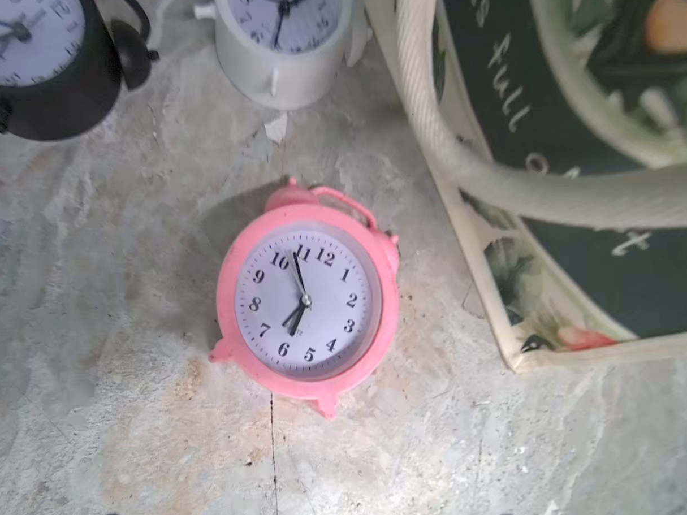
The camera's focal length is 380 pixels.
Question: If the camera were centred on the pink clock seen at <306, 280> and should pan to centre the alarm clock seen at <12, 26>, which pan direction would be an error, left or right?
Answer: right

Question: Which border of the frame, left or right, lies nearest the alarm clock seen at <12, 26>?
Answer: left

